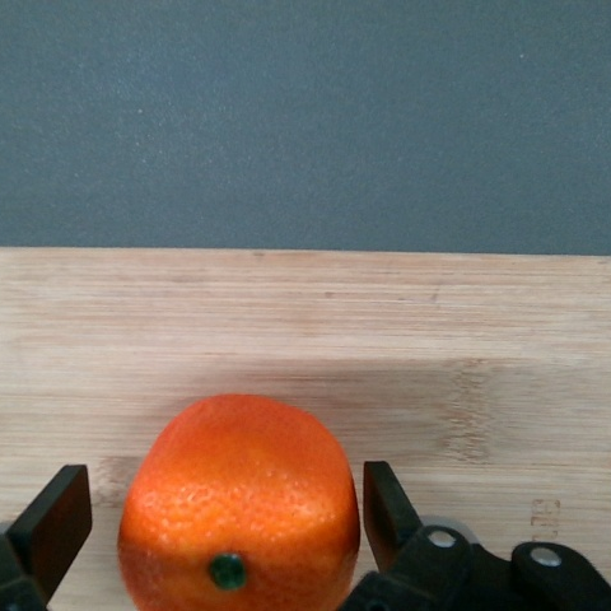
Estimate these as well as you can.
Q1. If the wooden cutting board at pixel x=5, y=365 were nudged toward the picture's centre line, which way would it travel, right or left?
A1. right

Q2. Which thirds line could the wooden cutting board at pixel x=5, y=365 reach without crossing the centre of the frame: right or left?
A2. left

